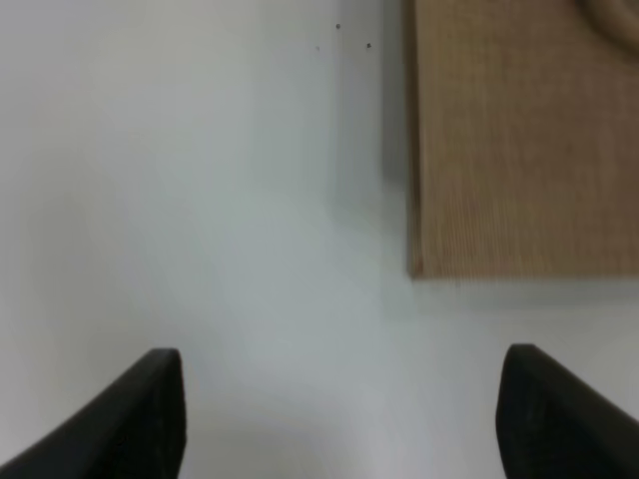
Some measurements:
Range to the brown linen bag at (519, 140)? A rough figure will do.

About 35 cm from the camera.

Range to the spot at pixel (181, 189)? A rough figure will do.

About 39 cm from the camera.

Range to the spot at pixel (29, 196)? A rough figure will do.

About 39 cm from the camera.

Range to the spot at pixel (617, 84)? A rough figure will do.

About 36 cm from the camera.

